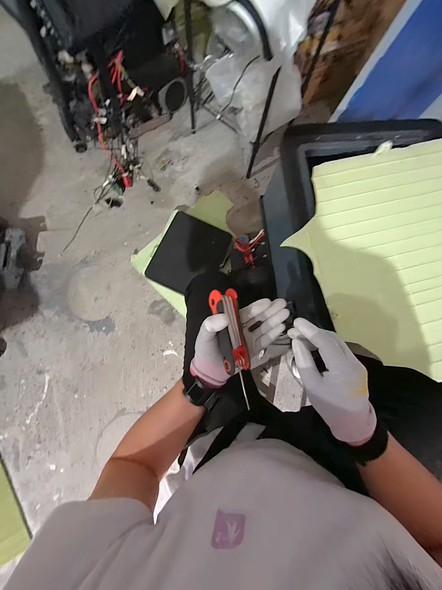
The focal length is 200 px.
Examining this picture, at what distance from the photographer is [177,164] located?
3.385 ft

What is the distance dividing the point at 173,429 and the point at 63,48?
3.640 ft

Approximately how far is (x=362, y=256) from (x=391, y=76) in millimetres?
1093

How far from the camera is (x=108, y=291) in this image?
92.5cm

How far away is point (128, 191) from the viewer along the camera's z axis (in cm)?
99.1

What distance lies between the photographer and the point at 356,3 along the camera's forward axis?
37.41 inches

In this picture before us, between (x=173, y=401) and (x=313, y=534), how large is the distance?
0.722 ft

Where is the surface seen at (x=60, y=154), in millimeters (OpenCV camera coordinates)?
(-765, -667, 972)

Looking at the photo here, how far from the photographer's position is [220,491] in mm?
213

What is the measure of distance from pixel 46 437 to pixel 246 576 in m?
1.045

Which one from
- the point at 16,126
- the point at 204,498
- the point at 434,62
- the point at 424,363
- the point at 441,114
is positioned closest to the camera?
the point at 204,498

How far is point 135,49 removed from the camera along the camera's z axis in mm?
785

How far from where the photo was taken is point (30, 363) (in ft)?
2.838

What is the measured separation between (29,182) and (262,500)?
145.0 centimetres

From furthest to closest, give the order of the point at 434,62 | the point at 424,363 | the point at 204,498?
the point at 434,62, the point at 424,363, the point at 204,498

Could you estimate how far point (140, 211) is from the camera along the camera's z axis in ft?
3.250

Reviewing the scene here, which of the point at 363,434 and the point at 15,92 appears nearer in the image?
the point at 363,434

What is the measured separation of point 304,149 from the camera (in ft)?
1.267

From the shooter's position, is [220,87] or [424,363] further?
[220,87]

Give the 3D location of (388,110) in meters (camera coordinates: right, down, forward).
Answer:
(0.758, -0.834, 0.925)

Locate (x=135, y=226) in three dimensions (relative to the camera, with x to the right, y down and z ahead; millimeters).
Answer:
(-411, -327, 979)

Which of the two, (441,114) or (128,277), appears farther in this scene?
(441,114)

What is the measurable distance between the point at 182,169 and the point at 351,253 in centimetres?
98.1
